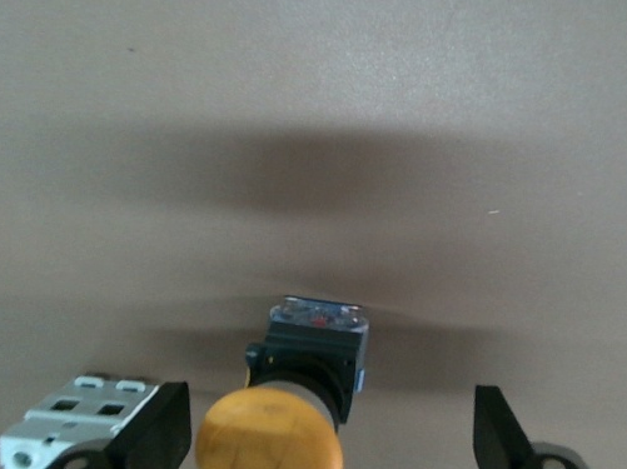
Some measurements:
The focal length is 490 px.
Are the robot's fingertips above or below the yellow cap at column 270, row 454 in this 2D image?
Above
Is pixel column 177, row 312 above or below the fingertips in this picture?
Above
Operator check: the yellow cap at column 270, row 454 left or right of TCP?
Left!
